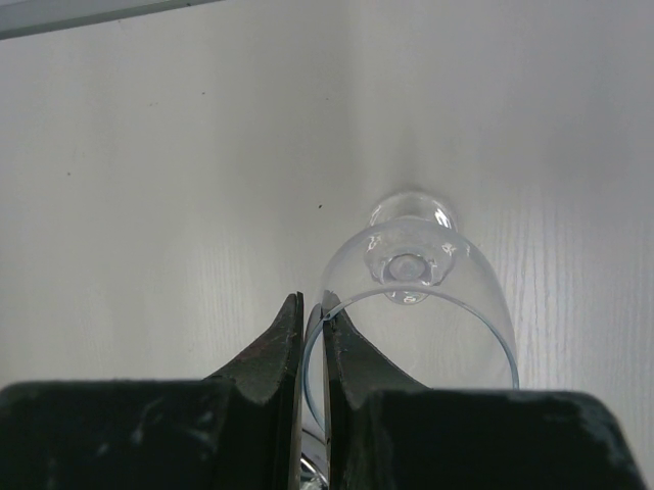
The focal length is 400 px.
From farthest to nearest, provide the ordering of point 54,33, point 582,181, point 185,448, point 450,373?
point 54,33 → point 450,373 → point 582,181 → point 185,448

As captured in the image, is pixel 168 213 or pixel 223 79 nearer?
pixel 223 79

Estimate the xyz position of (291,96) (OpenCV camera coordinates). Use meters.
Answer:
(-0.027, -0.117, 0.307)

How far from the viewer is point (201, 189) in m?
0.340

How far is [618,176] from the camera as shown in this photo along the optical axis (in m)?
0.261

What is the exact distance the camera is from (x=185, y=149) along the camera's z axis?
1.107 feet

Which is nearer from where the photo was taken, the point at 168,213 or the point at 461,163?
the point at 461,163

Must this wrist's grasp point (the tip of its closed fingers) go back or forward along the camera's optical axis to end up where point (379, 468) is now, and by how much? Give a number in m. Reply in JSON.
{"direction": "back", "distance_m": 0.116}

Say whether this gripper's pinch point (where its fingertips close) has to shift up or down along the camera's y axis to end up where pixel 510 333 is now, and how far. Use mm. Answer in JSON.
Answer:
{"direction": "down", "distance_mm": 43}

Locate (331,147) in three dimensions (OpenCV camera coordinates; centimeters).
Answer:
(0.4, -7.7, 30.6)

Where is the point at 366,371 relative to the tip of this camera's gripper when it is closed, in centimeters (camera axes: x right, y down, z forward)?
(1.2, 0.4, -6.9)

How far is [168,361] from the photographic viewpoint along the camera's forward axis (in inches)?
14.93

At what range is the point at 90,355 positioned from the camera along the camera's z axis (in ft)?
1.319

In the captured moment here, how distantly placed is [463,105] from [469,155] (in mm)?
35

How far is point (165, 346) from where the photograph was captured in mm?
377

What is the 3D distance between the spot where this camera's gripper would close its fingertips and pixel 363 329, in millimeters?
184

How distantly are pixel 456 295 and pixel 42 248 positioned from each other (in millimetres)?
394

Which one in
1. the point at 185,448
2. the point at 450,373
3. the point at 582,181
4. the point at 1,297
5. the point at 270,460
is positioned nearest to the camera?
the point at 185,448

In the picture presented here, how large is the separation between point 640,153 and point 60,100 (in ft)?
1.519

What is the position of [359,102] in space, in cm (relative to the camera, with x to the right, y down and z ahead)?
(2.4, -10.8, 29.5)

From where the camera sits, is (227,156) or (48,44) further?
(48,44)

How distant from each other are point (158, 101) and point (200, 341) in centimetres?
21.3

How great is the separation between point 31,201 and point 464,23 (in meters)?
0.415

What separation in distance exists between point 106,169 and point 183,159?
80 millimetres

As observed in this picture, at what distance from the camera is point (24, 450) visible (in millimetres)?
31

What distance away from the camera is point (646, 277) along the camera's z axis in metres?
0.267

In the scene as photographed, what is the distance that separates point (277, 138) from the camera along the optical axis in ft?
1.035
